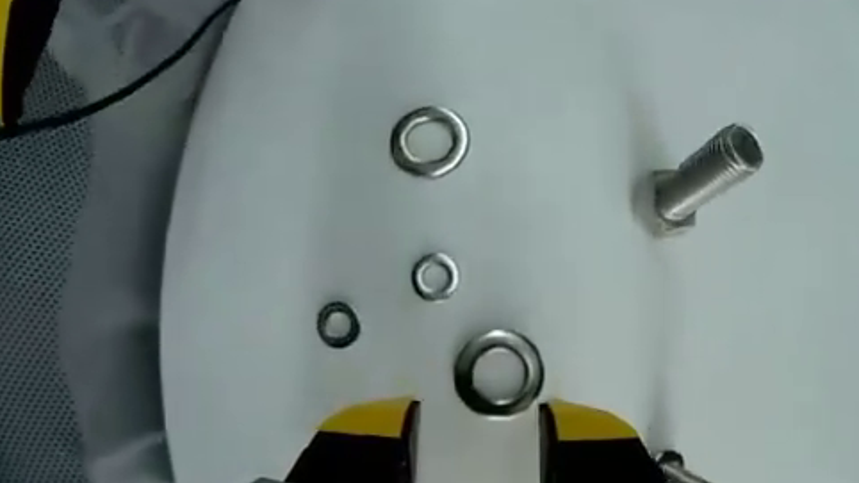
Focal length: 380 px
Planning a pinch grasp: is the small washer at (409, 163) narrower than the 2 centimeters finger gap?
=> Nope
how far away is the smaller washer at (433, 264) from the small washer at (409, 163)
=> 4.6 centimeters
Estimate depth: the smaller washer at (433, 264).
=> 15.2 centimeters
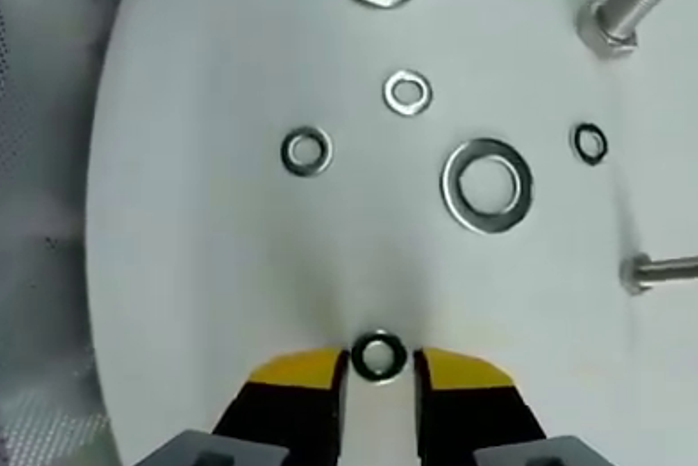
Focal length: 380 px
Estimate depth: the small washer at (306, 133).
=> 13.8 centimeters
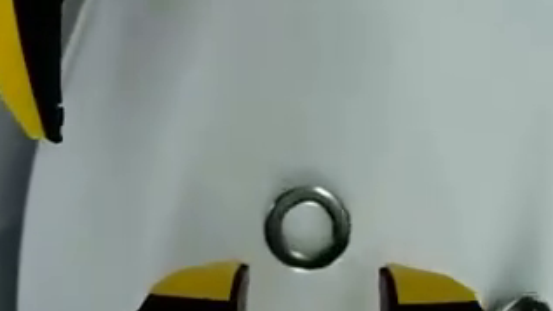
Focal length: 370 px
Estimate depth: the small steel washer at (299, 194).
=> 15.0 centimeters
